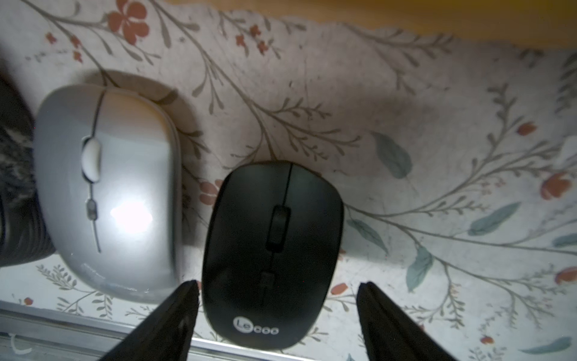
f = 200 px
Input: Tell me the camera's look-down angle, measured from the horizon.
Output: 65 deg
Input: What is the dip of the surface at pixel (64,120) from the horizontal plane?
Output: 22 deg
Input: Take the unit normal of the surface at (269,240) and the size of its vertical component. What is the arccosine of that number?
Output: 14 deg
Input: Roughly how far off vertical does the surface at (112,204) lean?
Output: 79 deg
